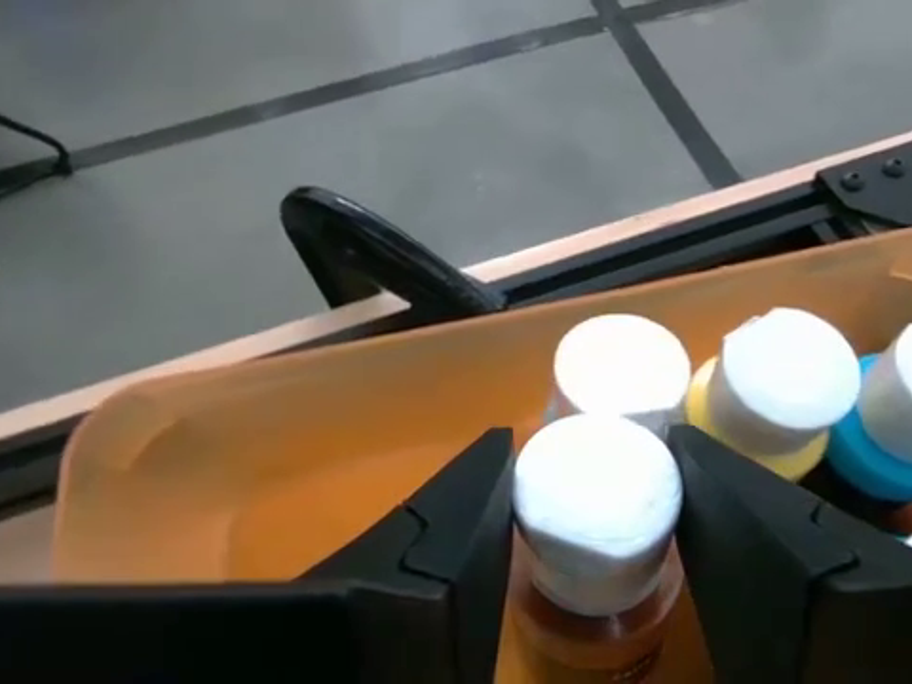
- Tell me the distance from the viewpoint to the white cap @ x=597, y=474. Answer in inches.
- 3.7 inches
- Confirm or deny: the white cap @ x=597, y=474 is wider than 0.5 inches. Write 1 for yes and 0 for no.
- 1
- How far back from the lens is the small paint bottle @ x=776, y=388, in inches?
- 4.8 inches
